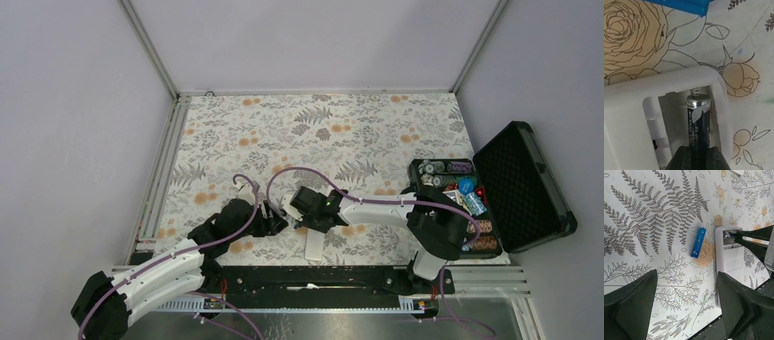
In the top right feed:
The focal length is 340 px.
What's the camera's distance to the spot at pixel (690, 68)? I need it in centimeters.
Around 14.4 centimeters

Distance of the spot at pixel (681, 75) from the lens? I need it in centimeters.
Around 13.8 centimeters

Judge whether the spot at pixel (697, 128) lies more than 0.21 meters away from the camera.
No

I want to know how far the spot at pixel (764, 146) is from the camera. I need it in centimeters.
Around 17.2 centimeters

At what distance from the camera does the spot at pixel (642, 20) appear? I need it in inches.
Around 5.3 inches

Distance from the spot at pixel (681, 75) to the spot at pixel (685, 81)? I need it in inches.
Around 0.2 inches

